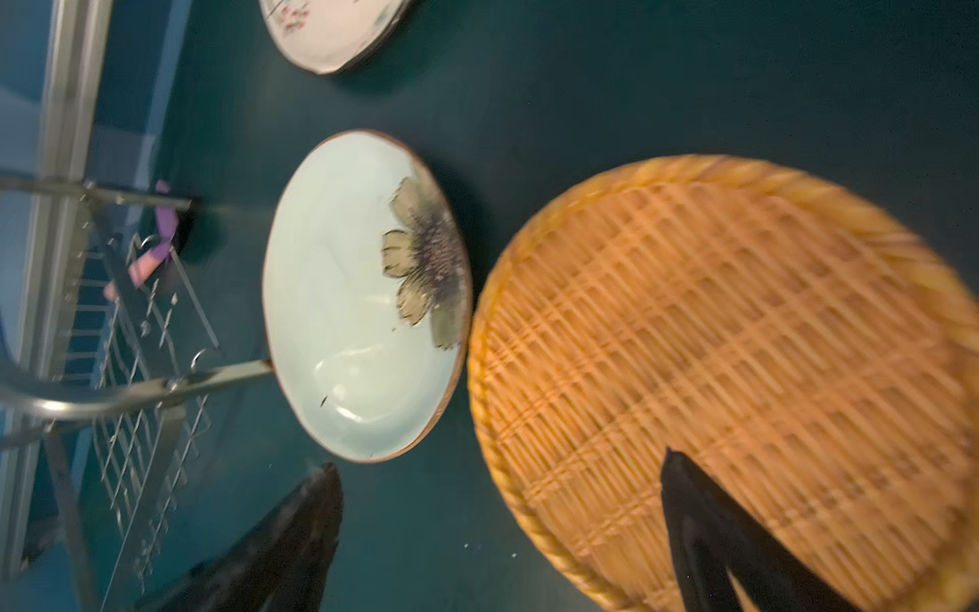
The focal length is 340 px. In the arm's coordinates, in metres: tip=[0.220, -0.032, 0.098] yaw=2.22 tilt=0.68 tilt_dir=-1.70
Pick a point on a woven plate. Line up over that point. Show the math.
Woven plate: pixel (715, 311)
Where the gripper would land: (573, 391)
Offset right in the picture ≈ 0.057 m
Offset up in the picture ≈ 0.038 m
Picture right, in the arm's axes = (cos(yaw), sin(yaw)) = (cos(2.22), sin(2.22)) = (-0.605, 0.797)
Picture up, in the arm's axes = (-sin(yaw), cos(yaw)) = (-0.797, -0.605)
Move = offset right × picture right + offset up × picture up = 0.057 × (-0.605, 0.797) + 0.038 × (-0.797, -0.605) = (-0.065, 0.022) m
New position = tip + move = (0.220, -0.032) + (-0.065, 0.022) = (0.155, -0.010) m
Distance to move = √((-0.065)² + 0.022²) = 0.069 m
Lined up already (within 0.02 m)? 0.069 ≥ 0.02, so no
